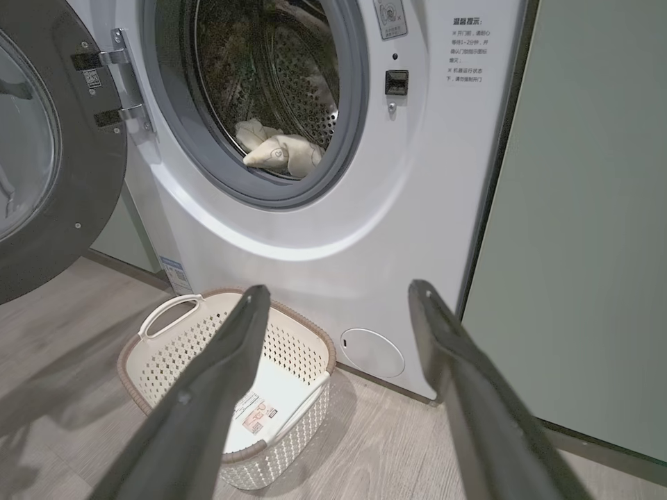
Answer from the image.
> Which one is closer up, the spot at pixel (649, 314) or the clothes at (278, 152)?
the spot at pixel (649, 314)
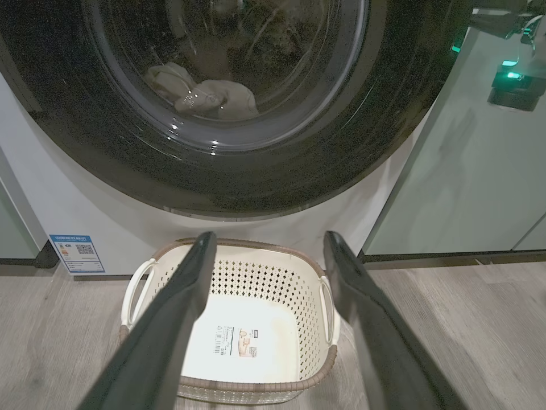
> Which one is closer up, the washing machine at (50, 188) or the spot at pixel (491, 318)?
the washing machine at (50, 188)
